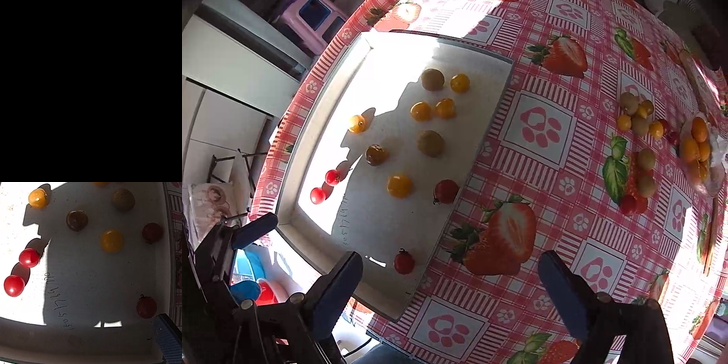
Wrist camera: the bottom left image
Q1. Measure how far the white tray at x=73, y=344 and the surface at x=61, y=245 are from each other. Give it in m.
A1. 0.104 meters.

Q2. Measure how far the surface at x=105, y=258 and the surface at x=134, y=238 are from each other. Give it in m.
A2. 0.042 meters.

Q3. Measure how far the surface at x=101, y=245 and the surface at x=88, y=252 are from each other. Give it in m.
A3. 0.016 meters.

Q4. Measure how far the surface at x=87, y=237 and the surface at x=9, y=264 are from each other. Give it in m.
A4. 0.088 meters.

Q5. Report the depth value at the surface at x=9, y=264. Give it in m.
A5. 0.181 meters.

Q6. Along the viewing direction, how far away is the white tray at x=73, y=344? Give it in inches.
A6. 7.0 inches.

